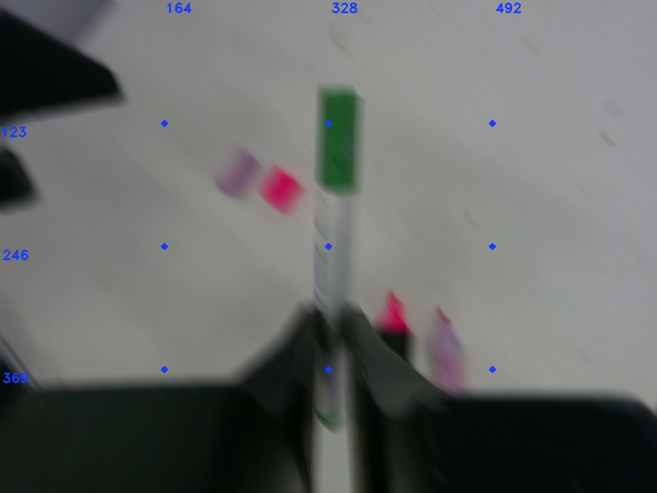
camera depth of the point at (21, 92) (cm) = 15.8
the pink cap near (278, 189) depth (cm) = 36.9
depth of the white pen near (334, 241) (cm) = 13.0
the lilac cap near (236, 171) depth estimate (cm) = 37.7
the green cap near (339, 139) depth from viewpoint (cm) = 12.1
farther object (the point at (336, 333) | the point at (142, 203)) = point at (142, 203)
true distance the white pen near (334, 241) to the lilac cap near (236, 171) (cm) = 27.3
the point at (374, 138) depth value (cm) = 37.0
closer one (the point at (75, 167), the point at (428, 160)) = point at (428, 160)
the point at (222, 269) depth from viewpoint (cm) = 37.7
